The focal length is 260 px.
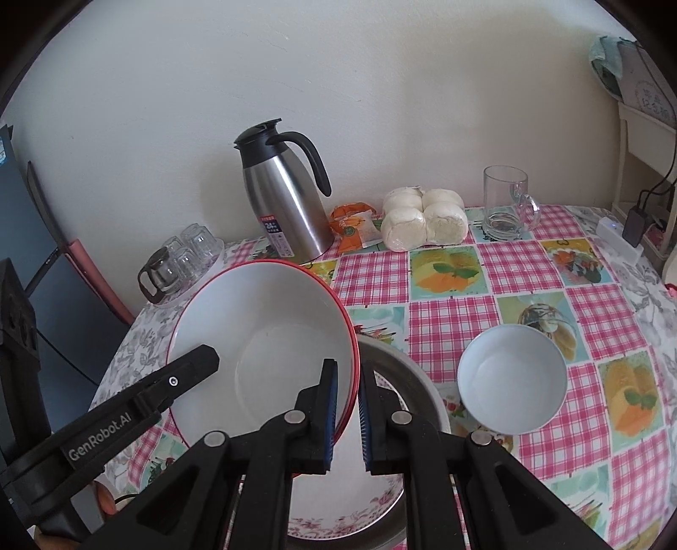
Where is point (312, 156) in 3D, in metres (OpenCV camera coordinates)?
(-0.049, -0.223, 0.364)

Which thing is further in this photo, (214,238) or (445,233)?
(214,238)

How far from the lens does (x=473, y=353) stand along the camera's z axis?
0.23 m

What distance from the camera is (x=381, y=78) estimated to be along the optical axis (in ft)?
1.17

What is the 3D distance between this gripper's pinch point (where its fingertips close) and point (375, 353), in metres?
0.12

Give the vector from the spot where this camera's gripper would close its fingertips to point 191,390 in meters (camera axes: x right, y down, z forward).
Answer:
(-0.093, 0.019, 0.001)

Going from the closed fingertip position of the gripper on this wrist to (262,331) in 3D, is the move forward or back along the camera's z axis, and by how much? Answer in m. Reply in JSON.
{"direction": "forward", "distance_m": 0.038}

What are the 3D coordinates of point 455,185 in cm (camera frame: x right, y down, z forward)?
(24.3, -24.5, 48.9)

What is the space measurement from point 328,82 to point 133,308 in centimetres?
155.8

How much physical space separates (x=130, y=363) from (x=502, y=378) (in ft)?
2.37

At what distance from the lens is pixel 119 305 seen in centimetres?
117.0

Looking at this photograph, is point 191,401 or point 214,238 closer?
point 191,401

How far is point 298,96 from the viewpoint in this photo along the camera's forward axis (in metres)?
0.40

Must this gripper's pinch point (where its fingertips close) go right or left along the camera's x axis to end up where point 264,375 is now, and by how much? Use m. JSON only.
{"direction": "left", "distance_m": 0.054}

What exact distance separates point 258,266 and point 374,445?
0.354 feet

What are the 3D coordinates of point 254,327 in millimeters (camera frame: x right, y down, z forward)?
(-59, 19, 165)

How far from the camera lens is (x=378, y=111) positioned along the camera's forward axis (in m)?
0.41

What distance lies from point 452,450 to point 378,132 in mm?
537

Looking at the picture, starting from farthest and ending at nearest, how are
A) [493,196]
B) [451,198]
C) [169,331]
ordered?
1. [169,331]
2. [451,198]
3. [493,196]

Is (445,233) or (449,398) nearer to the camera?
(449,398)

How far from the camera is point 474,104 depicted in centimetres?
35.2

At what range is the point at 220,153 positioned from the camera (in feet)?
1.69

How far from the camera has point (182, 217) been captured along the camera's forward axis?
0.67m

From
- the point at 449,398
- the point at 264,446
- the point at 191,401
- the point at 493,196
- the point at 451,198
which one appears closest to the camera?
the point at 264,446

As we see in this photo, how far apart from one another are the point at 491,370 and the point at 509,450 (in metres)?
0.09

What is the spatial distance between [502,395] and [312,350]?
195mm

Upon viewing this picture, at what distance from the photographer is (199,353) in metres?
0.14
